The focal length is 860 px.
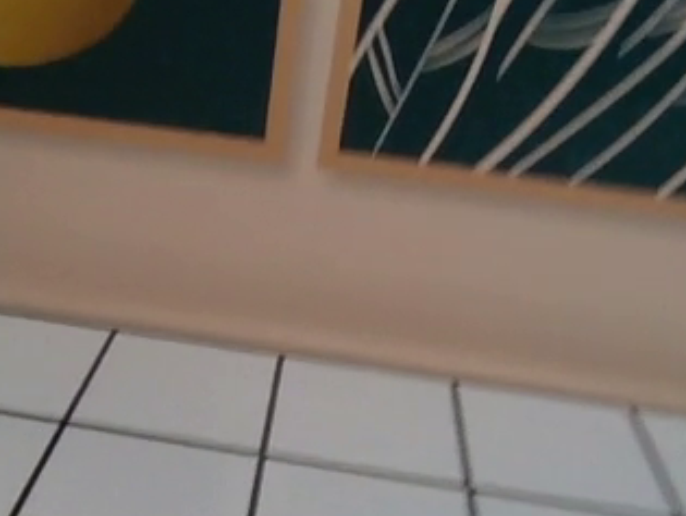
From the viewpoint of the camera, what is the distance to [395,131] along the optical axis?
49.3cm

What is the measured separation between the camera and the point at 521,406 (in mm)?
493

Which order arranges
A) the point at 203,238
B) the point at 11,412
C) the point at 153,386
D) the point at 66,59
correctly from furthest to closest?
the point at 203,238 → the point at 66,59 → the point at 153,386 → the point at 11,412

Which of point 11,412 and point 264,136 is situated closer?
point 11,412

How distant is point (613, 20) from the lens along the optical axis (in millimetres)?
471

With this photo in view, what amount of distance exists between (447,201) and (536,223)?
51 millimetres

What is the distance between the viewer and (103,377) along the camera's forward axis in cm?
45.0

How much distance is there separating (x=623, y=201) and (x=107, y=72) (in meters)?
0.29

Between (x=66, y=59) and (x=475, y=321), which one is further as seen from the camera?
(x=475, y=321)

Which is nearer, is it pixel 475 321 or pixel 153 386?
pixel 153 386

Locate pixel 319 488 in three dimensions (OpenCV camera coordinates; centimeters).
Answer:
(-1.1, 10.7, 39.4)

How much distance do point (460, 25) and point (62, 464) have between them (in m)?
0.30

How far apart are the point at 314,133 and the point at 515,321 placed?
163 millimetres

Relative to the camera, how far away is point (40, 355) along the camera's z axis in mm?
461

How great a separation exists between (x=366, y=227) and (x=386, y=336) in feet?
0.23

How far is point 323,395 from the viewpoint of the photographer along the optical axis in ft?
1.54

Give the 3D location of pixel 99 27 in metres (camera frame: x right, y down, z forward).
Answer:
(-0.134, -0.126, 0.476)

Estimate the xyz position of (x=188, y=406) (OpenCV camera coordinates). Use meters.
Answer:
(-0.080, 0.077, 0.439)

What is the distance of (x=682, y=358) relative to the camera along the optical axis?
1.753 ft

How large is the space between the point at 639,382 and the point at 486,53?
0.709ft

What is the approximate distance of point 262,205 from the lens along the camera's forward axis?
0.51 m

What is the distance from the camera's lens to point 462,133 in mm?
493

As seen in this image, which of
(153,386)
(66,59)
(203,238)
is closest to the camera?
(153,386)
